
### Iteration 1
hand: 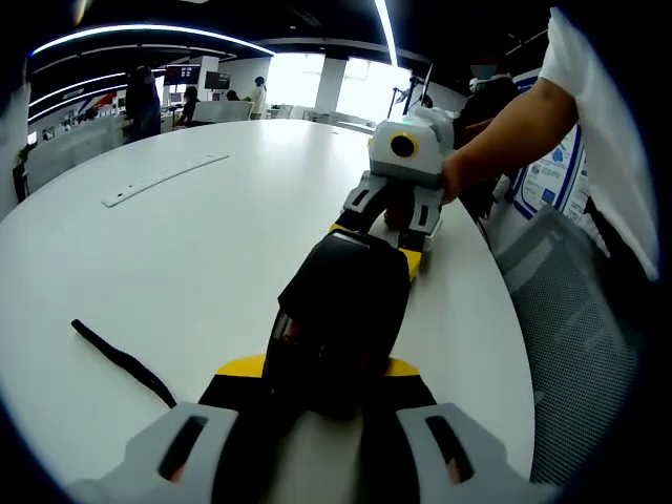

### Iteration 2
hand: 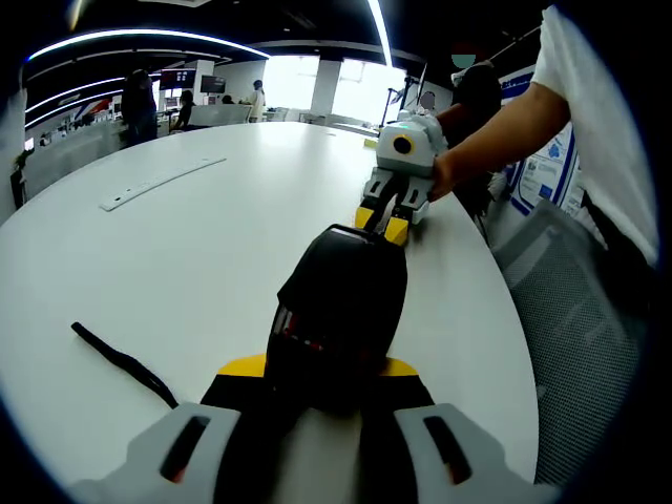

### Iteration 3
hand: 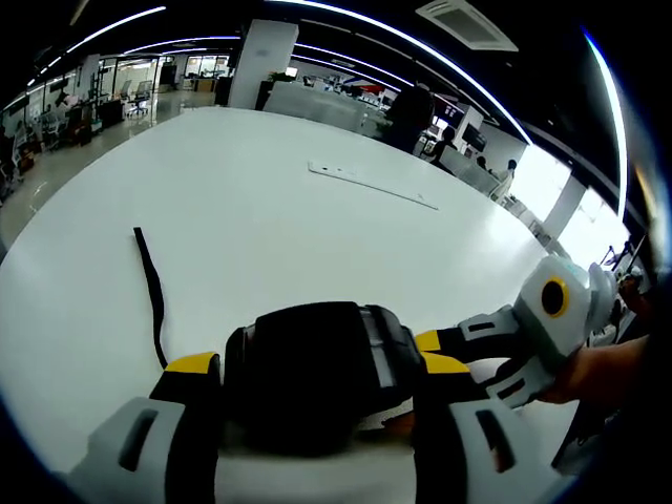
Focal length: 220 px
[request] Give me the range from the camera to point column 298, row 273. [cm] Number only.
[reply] 19.2
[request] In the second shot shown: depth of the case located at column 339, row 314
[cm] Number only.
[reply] 7.1
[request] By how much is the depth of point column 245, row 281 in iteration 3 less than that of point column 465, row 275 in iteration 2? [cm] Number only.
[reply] 7.5
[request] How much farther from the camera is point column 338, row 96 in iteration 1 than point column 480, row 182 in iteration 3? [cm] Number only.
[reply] 287.4
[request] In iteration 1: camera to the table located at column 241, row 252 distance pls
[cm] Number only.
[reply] 19.4
